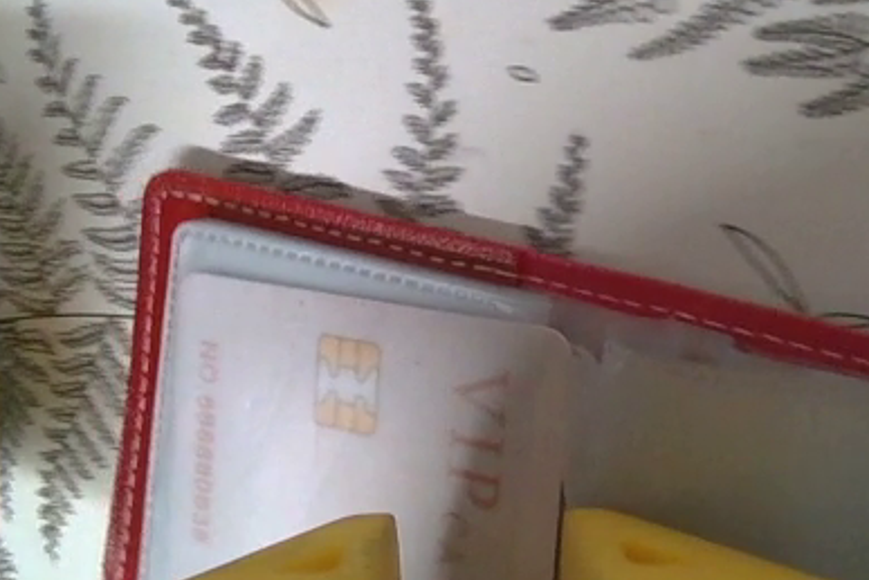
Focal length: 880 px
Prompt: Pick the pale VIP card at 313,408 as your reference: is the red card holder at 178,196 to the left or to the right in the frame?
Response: left

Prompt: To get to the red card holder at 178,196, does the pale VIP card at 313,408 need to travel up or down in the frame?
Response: up

